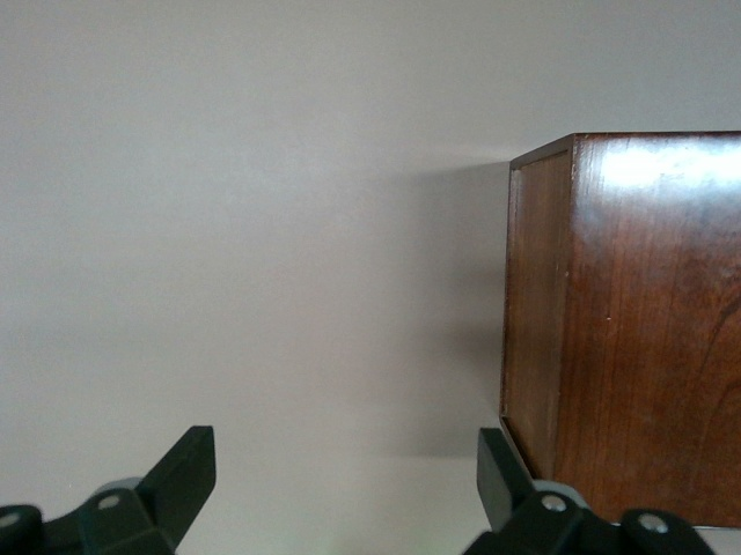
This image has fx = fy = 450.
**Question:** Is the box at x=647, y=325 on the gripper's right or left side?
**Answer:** The answer is right.

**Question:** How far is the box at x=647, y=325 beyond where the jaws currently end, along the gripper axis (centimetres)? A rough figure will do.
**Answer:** The box at x=647, y=325: 21 cm.

